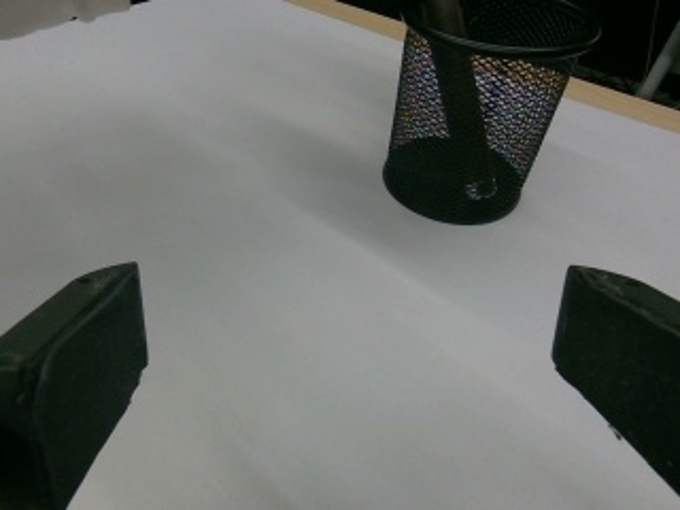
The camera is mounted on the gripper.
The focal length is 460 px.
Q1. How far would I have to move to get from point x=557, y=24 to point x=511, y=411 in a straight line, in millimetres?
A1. 188 millimetres.

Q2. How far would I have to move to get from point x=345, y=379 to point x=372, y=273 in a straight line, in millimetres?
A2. 62 millimetres.

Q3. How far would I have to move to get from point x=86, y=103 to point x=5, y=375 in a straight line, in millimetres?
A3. 341 millimetres.

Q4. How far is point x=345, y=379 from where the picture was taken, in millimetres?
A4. 189 millimetres.

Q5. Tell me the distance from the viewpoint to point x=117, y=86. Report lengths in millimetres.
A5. 355 millimetres.

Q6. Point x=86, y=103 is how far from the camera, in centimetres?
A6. 33.3 centimetres.

